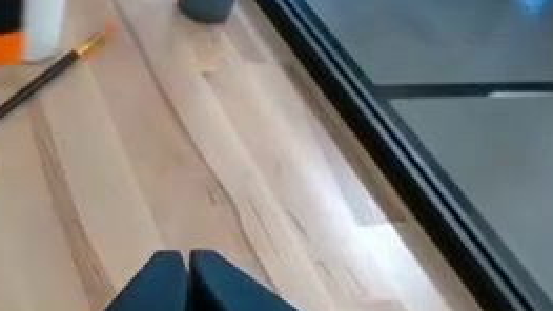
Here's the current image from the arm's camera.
* **camera-to-point (85, 288) distance (cm):** 34.9
* **point (451, 263) range from camera (cm):** 46.5
* **further back: point (120, 162) or point (265, 114):** point (265, 114)
* **distance camera to point (352, 265) (cm):** 43.5
* **real distance point (120, 162) to point (265, 114) (cm):** 13.3
* **additional distance point (530, 175) beyond point (192, 282) (cm):** 214.7
